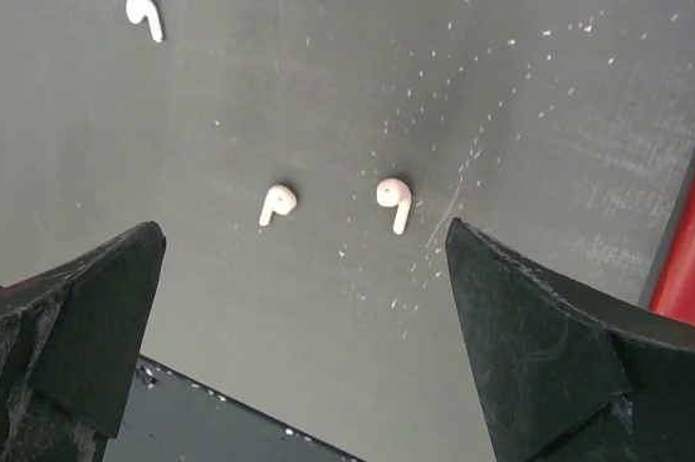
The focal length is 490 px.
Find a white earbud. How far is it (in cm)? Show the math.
Location: (394, 192)
Opposite edges: (384, 179), (407, 220)
Apparent span = √((407 − 384)² + (220 − 179)²) = 47 px
Real span ≈ 2.6 cm
Depth = focal length × real span ÷ apparent span = 490 × 2.6 ÷ 47 = 27.1 cm
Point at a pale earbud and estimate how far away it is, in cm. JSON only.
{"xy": [279, 201], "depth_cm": 29.0}
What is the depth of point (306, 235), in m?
0.301
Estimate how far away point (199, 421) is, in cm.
36.0
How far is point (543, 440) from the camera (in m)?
0.088
